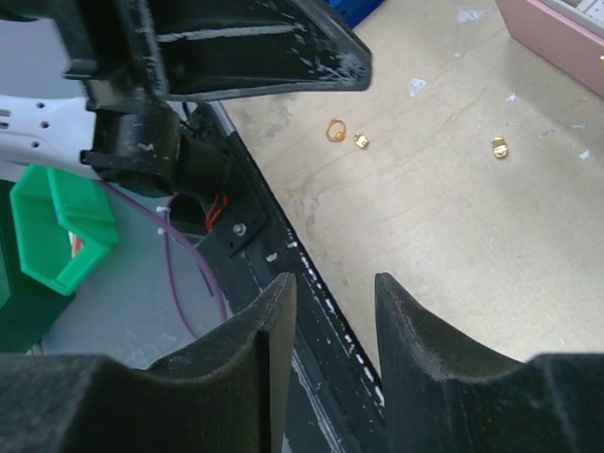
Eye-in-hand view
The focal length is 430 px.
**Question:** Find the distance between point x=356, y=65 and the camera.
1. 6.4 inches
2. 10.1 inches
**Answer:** 1.

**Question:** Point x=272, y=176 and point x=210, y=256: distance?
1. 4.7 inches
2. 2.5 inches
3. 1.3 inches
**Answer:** 1.

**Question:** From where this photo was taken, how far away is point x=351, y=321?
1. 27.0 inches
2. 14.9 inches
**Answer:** 2.

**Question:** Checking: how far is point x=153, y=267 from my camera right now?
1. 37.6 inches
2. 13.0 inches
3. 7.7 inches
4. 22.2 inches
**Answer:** 4.

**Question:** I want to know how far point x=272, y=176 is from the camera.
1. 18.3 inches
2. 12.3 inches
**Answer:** 1.

